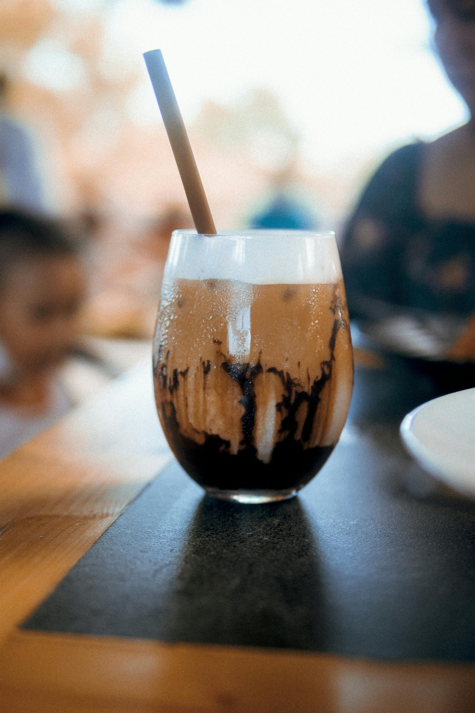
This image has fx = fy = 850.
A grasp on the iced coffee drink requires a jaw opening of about 84 millimeters.
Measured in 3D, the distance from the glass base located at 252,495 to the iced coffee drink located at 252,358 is 62 millimeters.
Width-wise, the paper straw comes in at 8 millimeters.
